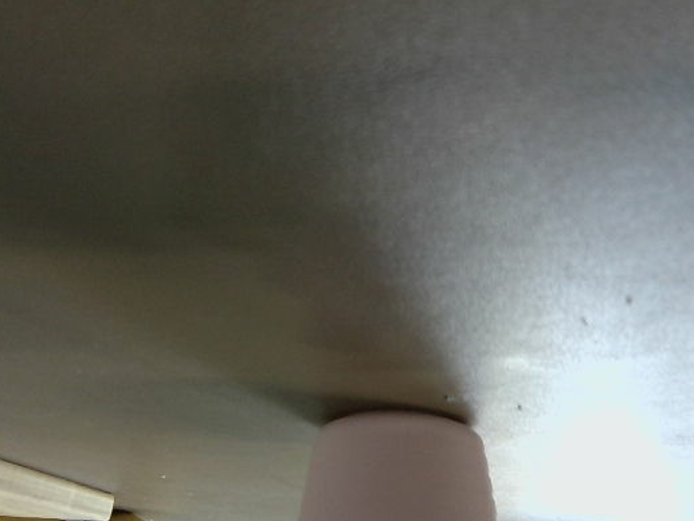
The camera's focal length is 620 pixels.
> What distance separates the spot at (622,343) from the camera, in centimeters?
13.7 centimeters
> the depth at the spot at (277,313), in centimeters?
13.5 centimeters
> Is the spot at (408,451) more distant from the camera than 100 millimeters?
yes
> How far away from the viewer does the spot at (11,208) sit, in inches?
4.1 inches
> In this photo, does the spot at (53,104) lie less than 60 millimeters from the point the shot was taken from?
no
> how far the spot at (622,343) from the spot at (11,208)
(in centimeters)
12.5 centimeters
